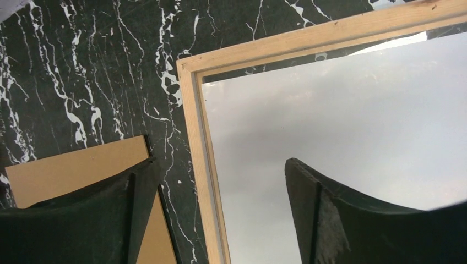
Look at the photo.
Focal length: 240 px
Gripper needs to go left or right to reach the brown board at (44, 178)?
left
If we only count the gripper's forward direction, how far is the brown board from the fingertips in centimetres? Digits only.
10.8
